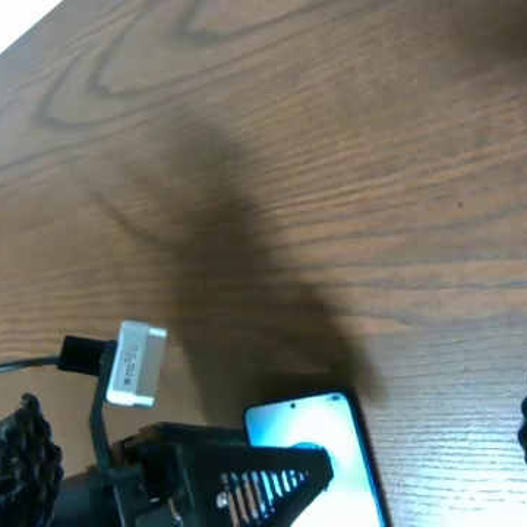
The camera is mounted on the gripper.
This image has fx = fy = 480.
the phone at x=311, y=422 separation from fingertips = 211 millimetres.
